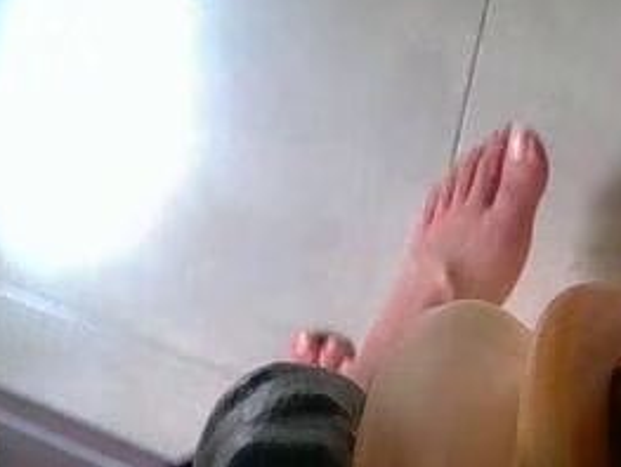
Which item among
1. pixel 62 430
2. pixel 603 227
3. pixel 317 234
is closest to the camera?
pixel 603 227

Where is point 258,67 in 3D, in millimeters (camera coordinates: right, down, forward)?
(-35, -119, 729)

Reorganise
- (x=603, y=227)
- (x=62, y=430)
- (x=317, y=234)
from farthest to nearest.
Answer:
(x=62, y=430), (x=317, y=234), (x=603, y=227)

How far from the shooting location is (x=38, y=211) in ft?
2.847

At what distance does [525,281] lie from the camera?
2.130ft

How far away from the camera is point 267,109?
73.0 centimetres

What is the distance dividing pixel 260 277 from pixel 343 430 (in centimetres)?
67.2

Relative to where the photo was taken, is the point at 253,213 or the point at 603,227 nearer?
the point at 603,227

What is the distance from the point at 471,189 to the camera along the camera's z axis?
55.6 cm

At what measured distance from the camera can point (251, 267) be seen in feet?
2.481

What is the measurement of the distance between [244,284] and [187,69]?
0.167m

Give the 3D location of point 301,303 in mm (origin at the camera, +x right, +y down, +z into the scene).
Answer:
(-6, 54, 740)

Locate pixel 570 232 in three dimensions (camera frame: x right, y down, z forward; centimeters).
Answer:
(17.3, -0.1, 63.0)

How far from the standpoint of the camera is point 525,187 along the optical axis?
0.533 m

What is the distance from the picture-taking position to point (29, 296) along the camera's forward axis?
0.888 metres

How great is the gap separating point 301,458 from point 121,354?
2.576 feet

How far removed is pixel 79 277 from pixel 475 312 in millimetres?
781

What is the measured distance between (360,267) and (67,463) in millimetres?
374

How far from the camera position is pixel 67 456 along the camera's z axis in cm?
89.8

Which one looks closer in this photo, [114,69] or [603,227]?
[603,227]

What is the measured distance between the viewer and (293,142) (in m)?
0.722

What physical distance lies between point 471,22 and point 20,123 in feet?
1.364
